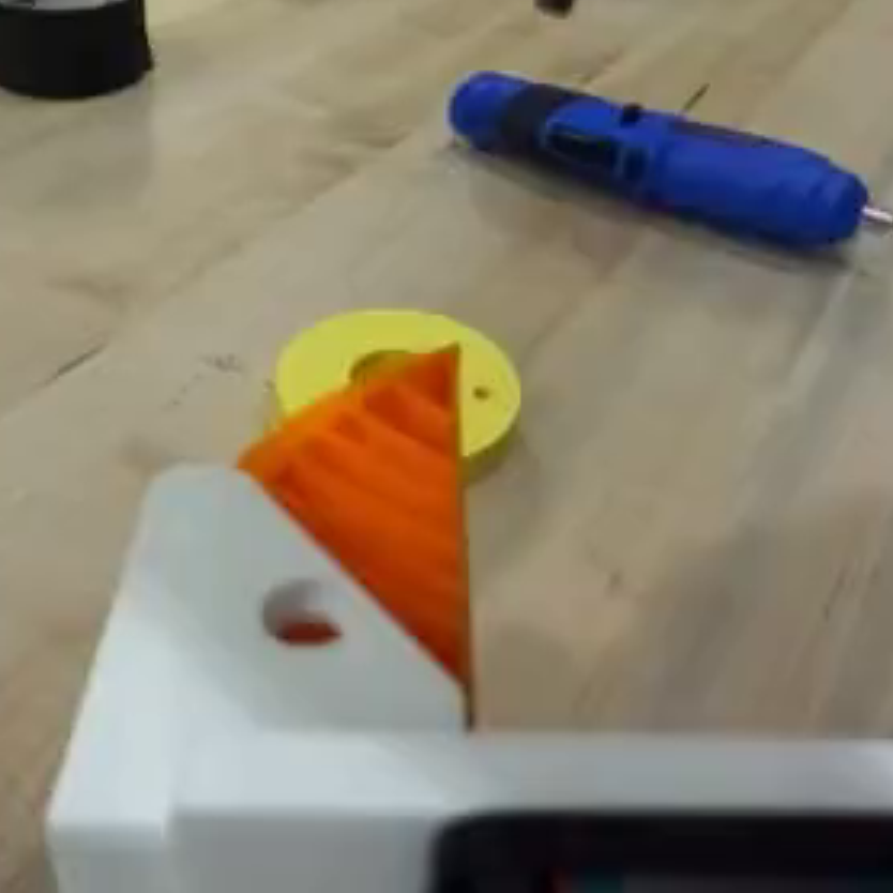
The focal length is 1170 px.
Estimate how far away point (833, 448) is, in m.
0.447
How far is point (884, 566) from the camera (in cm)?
39.9
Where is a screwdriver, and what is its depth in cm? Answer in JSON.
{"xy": [750, 184], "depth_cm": 54.1}
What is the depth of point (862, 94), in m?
0.725
